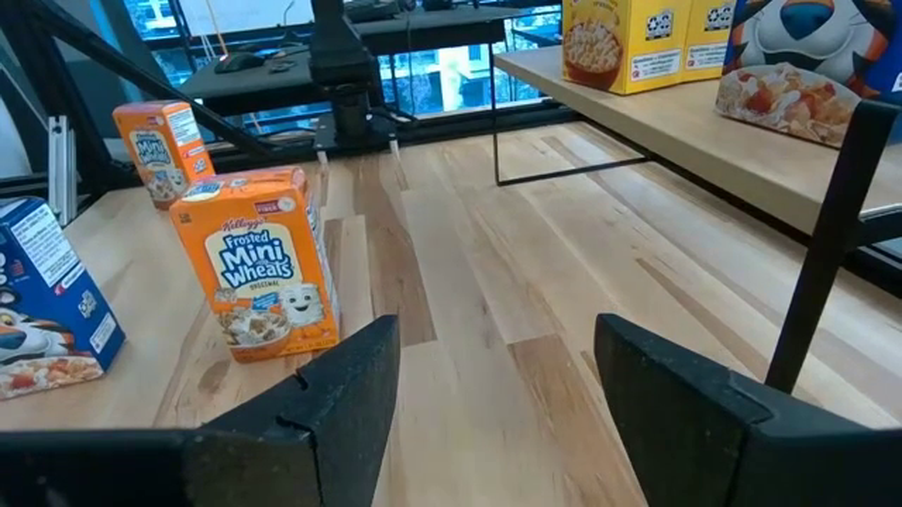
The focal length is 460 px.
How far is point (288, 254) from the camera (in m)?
0.286
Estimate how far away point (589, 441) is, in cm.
24.5
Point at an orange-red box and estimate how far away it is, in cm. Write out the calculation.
Position in the image: (261, 261)
Opposite edges: (199, 278), (323, 249)
Size in the image = √((323 − 199)² + (278 − 249)²) = 127 px
Physical size ≈ 7.7 cm
Distance from the camera = focal length × physical size ÷ size in the image = 460 × 7.7 ÷ 127 = 27.9 cm
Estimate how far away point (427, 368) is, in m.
0.301
